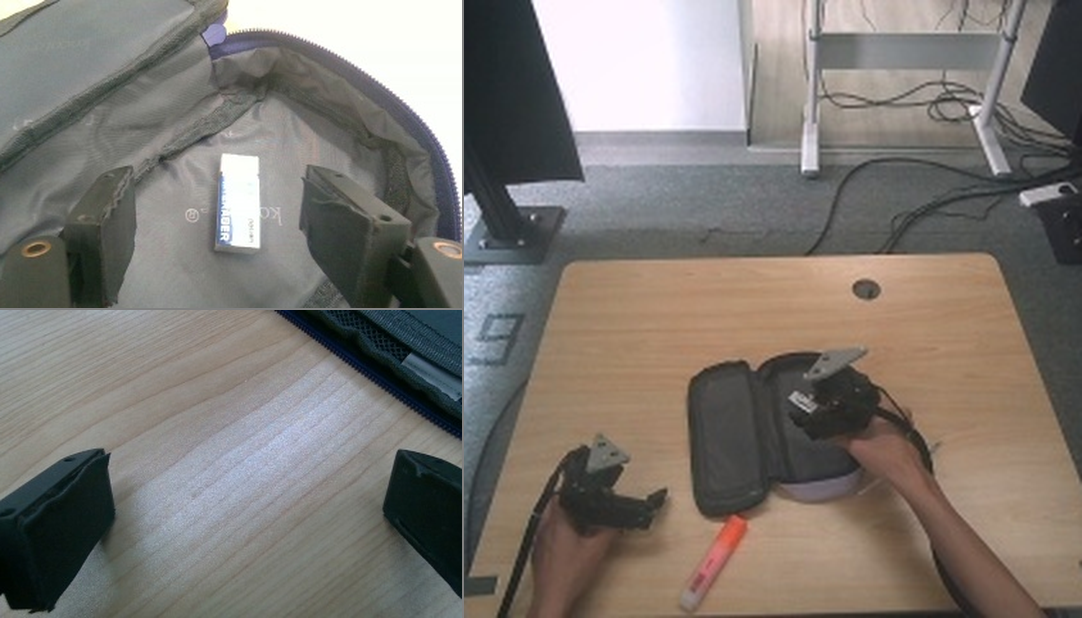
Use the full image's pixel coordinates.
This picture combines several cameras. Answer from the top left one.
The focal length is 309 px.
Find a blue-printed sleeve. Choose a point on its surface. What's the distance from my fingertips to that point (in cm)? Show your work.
Where the fingertips would meet: at (216, 187), depth ≈ 11.2 cm
Blue-printed sleeve: at (238, 203), depth ≈ 13.3 cm
Ahead = object depth − fingertip depth = 13.3 − 11.2 = 2.1 cm
Right of the fingertips ≈ 1.1 cm
Down from the fingertips ≈ 0.8 cm
Total distance = √(ahead² + right² + down²) = √(2.1² + 1.1² + 0.8²) = 2.5 cm
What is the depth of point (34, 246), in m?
0.065
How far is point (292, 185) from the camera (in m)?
0.146
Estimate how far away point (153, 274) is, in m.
0.128
